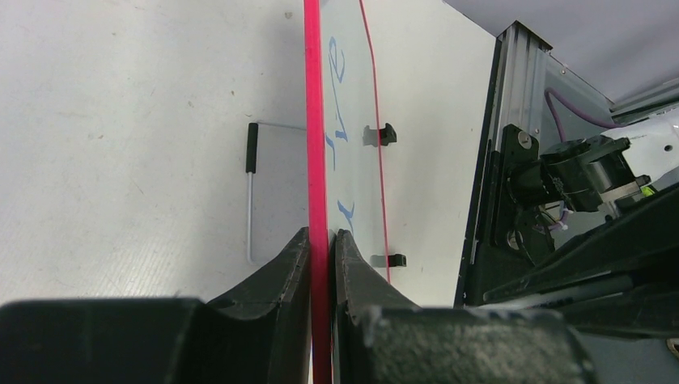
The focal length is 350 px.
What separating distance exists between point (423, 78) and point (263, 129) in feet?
0.81

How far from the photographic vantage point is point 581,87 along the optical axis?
665mm

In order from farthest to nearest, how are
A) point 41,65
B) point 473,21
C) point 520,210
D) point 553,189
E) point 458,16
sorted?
point 473,21 > point 458,16 > point 520,210 > point 553,189 > point 41,65

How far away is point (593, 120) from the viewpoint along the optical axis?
660mm

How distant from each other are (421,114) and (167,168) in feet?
1.05

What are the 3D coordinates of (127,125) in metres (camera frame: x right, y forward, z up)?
(-0.198, 0.323, 0.062)

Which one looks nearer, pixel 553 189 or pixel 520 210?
pixel 553 189

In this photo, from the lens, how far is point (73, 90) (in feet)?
1.02

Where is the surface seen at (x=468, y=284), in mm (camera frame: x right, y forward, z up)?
(167, 454, -120)

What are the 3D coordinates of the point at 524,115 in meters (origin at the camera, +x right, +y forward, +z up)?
(0.301, 0.572, 0.125)

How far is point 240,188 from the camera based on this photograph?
355 mm

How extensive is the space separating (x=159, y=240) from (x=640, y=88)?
85.4 cm

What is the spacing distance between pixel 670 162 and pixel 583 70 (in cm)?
38.0

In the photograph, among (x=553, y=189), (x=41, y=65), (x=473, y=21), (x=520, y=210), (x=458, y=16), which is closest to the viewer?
(x=41, y=65)

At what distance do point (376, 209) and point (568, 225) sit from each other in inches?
14.08

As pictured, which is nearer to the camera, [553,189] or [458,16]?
[553,189]

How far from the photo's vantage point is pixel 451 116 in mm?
500

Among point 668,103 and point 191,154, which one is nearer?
point 191,154

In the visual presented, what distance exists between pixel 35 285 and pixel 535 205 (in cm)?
57.3

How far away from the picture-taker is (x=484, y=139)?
52.0cm

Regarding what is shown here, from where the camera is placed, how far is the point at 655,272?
0.15 m

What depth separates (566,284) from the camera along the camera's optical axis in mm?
166

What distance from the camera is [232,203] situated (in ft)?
1.14
